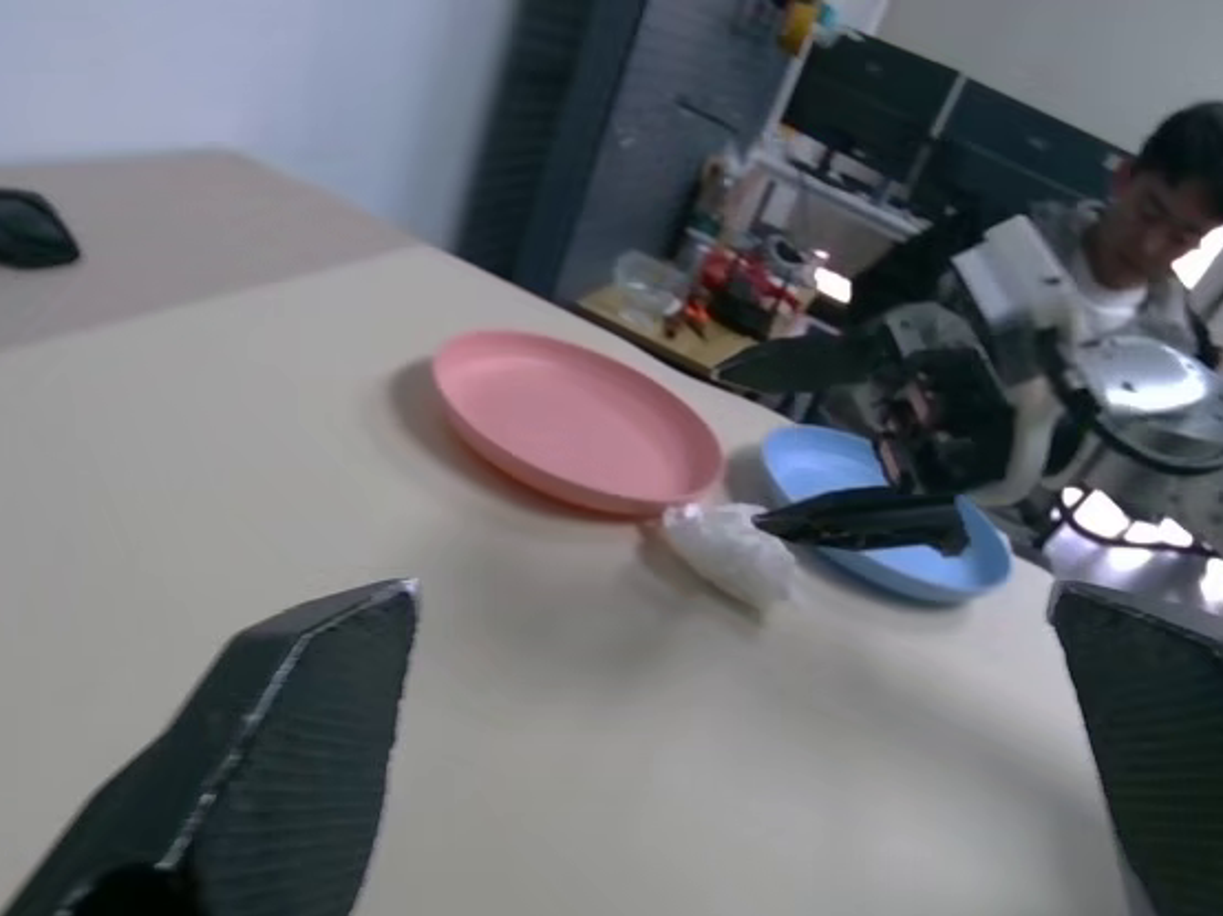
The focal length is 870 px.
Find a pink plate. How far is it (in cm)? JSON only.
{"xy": [557, 413], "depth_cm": 56.7}
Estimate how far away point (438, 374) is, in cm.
49.9
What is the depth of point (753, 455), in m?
0.633
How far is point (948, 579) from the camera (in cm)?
58.6
